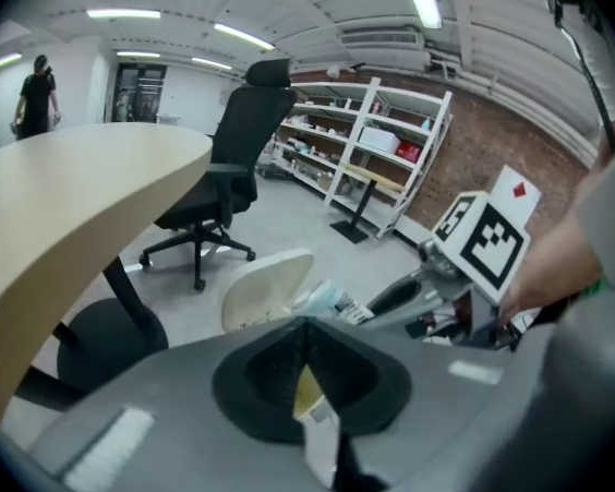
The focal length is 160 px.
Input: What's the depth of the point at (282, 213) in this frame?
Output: 171.3 centimeters.
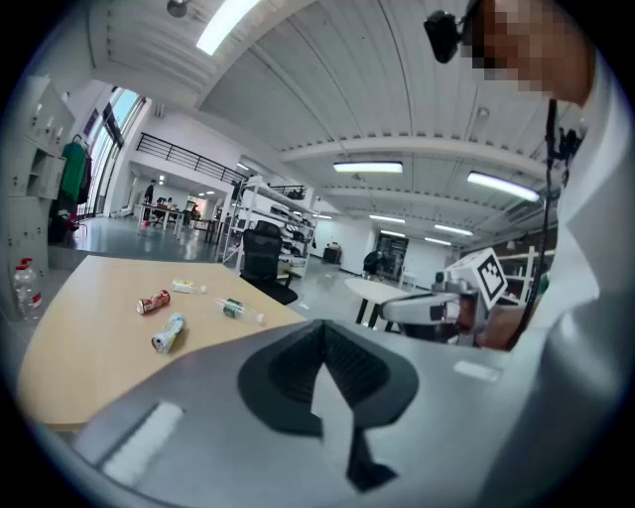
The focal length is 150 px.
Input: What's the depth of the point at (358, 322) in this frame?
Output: 179.1 centimeters.
